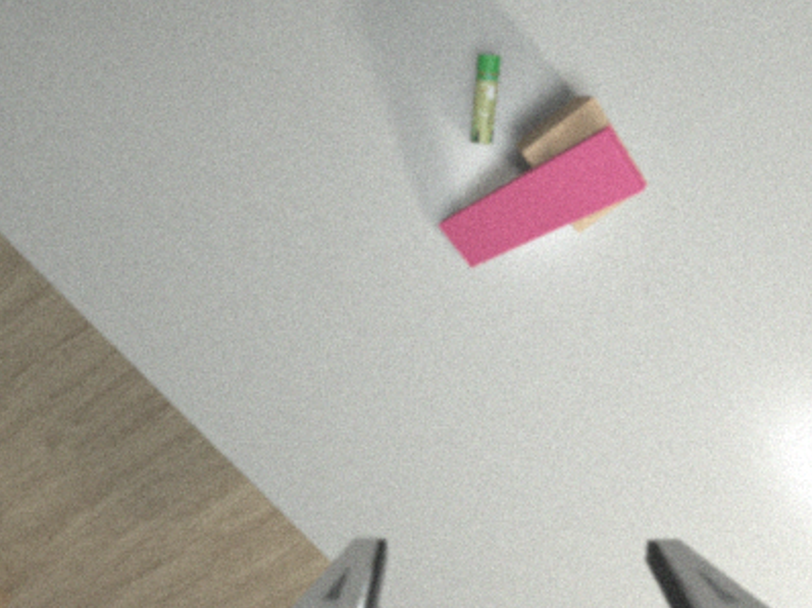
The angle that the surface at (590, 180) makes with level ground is 37°.
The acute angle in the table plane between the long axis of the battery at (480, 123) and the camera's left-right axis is 87°.
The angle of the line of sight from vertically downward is 20°.
